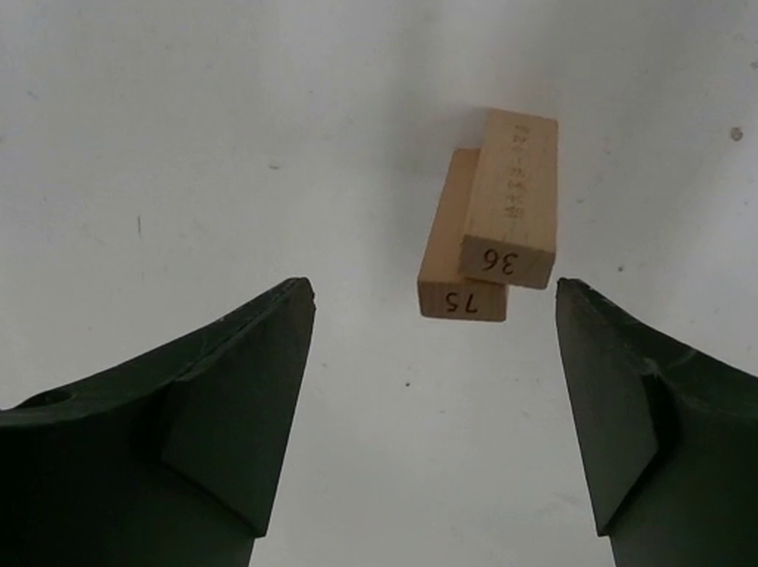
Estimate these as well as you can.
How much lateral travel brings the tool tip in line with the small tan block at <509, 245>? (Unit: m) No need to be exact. Right by 0.02 metres
